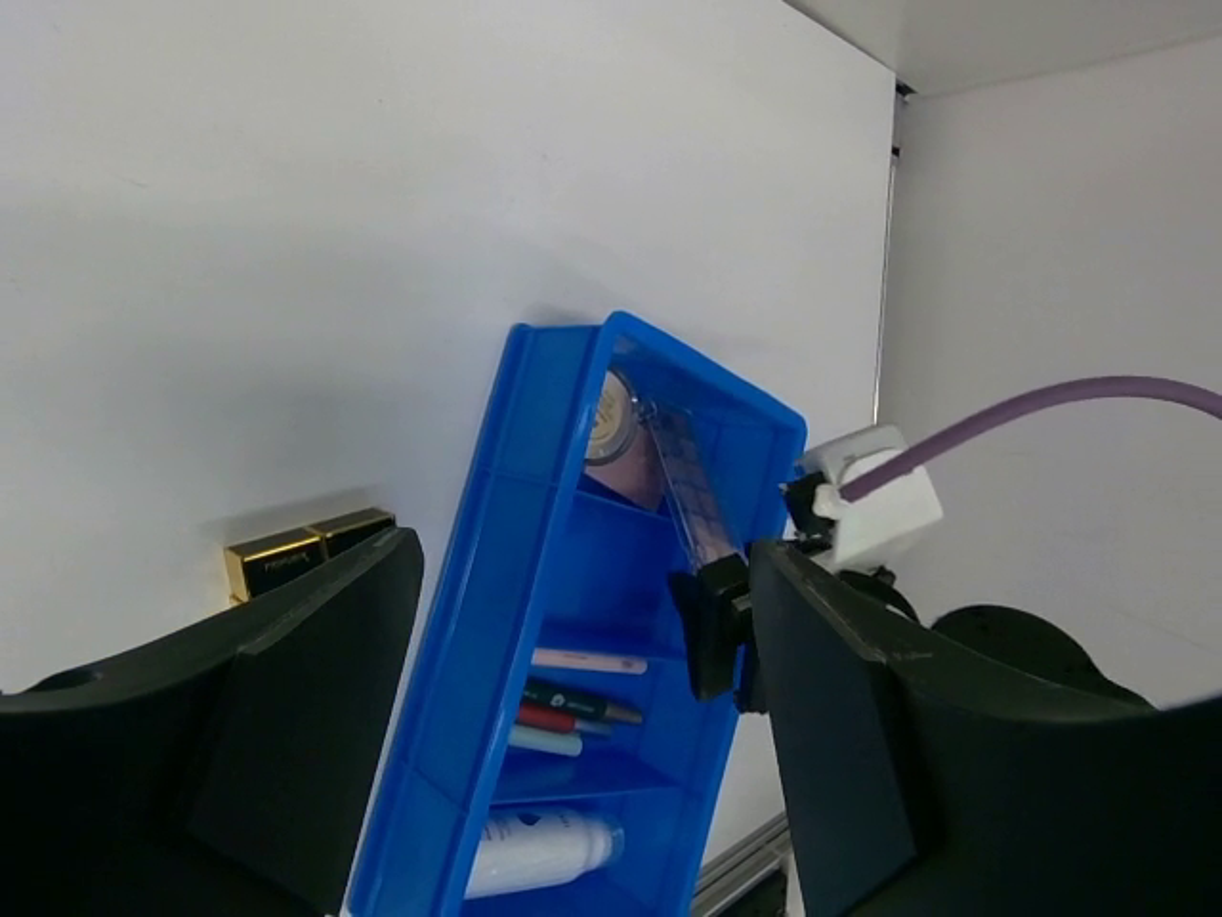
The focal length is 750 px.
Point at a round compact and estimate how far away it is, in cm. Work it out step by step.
Location: (613, 434)
Opposite edges: (606, 462), (626, 382)
Size in the image = sqrt((626 - 606)**2 + (462 - 382)**2) = 82 px
Real size ~ 4.8 cm
Depth = focal length * real size / size in the image = 750 * 4.8 / 82 = 43.9 cm
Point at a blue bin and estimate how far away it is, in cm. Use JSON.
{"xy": [524, 524], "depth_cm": 36.2}
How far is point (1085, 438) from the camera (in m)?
0.671
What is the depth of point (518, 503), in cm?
37.1
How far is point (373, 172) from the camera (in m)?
0.359
